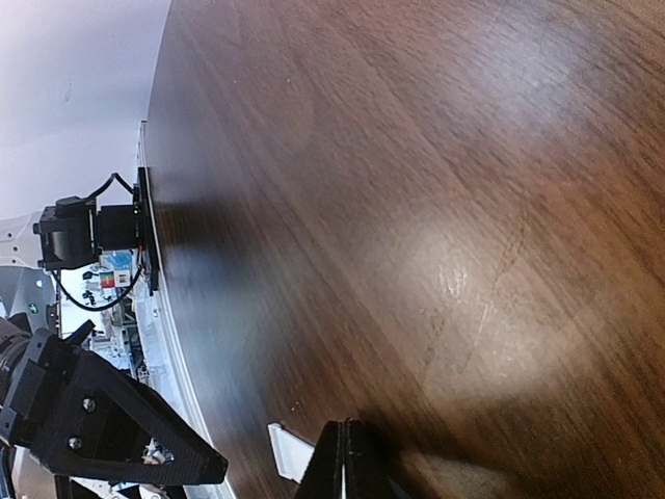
[request] Point 197,110 and point 104,408: distance? I need it in centimetres. A rough figure will do.
[reply] 18cm
[request] Figure out whether point 190,56 or point 118,214 is nearer the camera.
[reply] point 190,56
[request] Along the viewing direction, how far away is point 437,447? I need it in centimetres. A rough figure will do.
[reply] 7cm
[request] Distance from point 118,214 to point 190,56? I need it in centimetres. A rough figure will do.
[reply] 26cm
